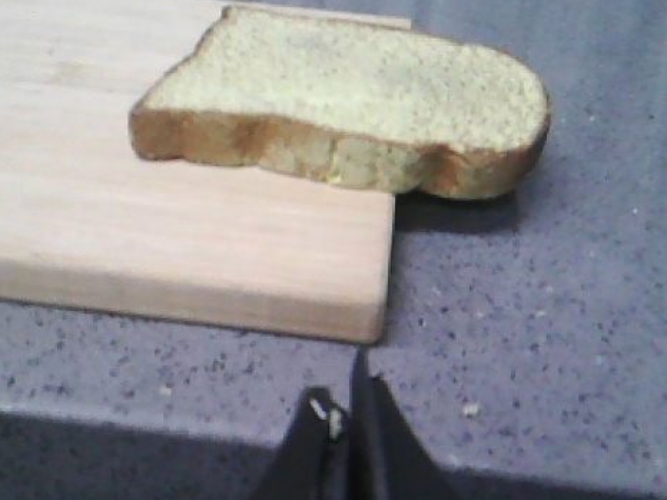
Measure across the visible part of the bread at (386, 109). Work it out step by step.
Actual size ~ 14.1 cm
Endpoints: (162, 77), (546, 132)
Size in pixels = sqrt((546 - 162)**2 + (132 - 77)**2) = 388 px
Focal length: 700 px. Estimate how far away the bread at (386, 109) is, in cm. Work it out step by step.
Depth = focal length * actual size / size in pixels = 700 * 14.1 / 388 = 25.4 cm
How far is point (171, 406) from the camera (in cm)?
18.0
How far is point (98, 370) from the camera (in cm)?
18.8
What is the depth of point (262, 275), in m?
0.20
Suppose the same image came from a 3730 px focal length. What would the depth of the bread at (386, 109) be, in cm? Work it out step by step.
Depth = focal length * actual size / size in pixels = 3730 * 14.1 / 388 = 135.5 cm
